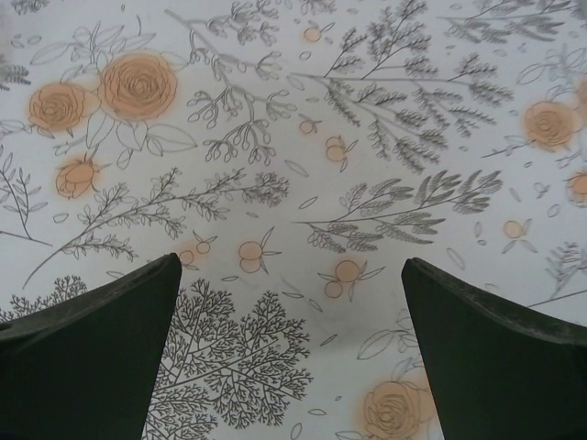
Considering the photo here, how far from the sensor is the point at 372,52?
0.198 m

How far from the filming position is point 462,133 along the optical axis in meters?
0.193

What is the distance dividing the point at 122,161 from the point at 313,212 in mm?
98

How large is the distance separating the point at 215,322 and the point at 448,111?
163 mm

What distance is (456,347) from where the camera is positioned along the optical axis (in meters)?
0.101

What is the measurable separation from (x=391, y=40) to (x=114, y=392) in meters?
0.207

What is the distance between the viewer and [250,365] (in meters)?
0.164

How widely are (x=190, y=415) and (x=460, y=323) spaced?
12.5 centimetres

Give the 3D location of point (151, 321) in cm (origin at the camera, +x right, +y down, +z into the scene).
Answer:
(-4.8, 3.4, 12.0)

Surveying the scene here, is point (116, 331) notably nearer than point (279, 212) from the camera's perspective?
Yes

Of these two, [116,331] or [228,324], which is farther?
[228,324]

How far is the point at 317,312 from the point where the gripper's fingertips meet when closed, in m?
0.035

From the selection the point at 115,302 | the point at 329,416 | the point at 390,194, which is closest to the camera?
the point at 115,302

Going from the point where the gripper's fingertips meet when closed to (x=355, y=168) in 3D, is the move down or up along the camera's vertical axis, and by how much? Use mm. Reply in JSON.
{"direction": "up", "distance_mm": 45}

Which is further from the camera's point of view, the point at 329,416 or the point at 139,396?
the point at 329,416

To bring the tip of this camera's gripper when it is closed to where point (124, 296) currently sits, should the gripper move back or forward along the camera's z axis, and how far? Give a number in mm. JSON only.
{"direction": "back", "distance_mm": 48}

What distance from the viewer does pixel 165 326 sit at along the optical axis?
134 mm

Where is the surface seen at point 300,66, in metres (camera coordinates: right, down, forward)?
(0.003, -0.082, 0.194)

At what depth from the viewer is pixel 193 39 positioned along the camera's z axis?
193 mm

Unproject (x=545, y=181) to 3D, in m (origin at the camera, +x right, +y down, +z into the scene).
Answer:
(0.134, -0.020, 0.191)

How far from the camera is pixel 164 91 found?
186 millimetres

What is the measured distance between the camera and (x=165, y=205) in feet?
0.575

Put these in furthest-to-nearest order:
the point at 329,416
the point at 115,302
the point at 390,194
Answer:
the point at 390,194
the point at 329,416
the point at 115,302

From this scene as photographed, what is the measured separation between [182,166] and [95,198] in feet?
0.145

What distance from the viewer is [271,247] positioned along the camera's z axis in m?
0.175

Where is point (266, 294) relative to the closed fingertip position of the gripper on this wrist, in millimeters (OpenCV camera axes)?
(-12, 17, 21)

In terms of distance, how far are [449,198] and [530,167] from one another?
0.050 metres
